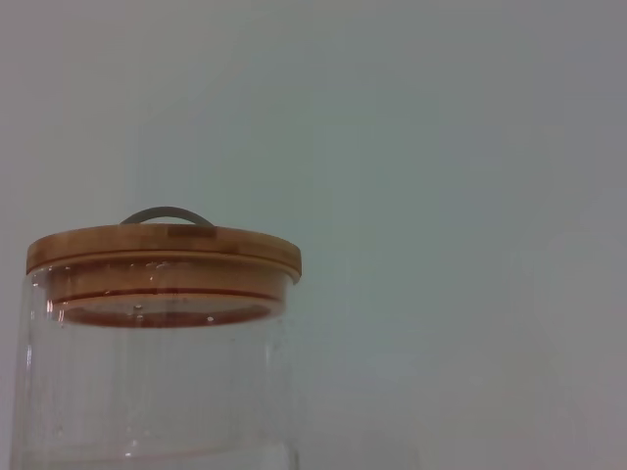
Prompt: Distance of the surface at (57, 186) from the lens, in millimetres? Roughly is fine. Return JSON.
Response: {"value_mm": 482}

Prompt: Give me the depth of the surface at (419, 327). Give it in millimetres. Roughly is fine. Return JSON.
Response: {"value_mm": 459}

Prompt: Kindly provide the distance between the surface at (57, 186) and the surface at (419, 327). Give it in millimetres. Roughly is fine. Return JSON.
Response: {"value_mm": 310}

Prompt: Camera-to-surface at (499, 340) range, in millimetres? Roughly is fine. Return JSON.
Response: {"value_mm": 456}

